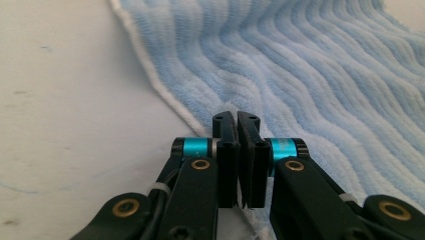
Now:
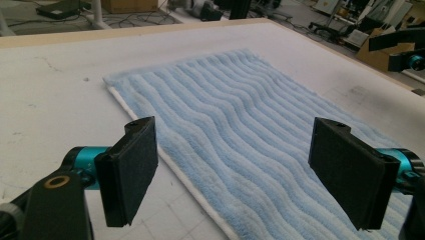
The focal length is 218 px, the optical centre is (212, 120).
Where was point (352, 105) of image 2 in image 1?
out of view
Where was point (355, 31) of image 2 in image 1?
out of view
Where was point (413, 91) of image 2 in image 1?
out of view
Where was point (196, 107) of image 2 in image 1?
[281, 72]
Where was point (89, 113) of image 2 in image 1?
[123, 68]
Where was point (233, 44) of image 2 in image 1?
out of view
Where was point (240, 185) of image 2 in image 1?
hidden
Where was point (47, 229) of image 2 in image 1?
on the gripper
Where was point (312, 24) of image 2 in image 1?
out of view
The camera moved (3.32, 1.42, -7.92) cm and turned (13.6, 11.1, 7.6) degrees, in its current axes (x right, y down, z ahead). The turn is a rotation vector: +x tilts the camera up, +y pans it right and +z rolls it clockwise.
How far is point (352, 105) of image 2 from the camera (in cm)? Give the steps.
Same point in image 1: out of view, so can't triangulate
Depth ~ 33.9 cm
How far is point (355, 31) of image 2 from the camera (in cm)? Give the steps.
Same point in image 1: out of view, so can't triangulate
Depth ~ 296.8 cm
